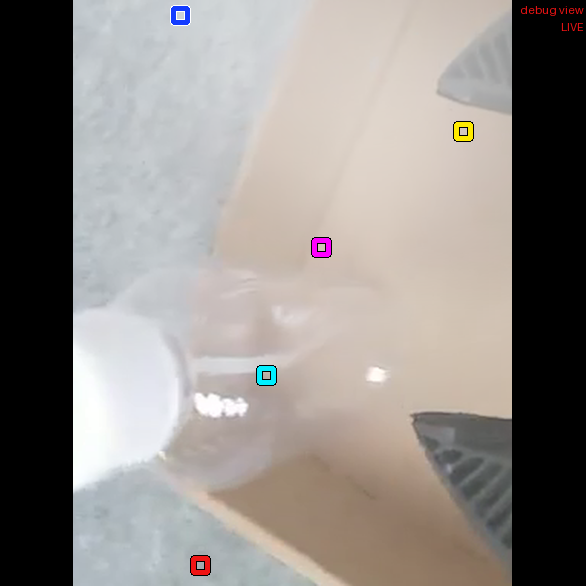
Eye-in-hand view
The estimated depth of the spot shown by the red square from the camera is 22.0 cm.
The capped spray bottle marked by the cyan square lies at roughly 11.7 cm from the camera.
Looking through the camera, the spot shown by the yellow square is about 18.8 cm away.
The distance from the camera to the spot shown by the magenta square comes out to 20.4 cm.
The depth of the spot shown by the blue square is 22.9 cm.
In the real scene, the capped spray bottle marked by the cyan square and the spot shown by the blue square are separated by 15.5 cm, point to point.
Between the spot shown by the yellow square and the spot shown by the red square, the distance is 15.6 cm.
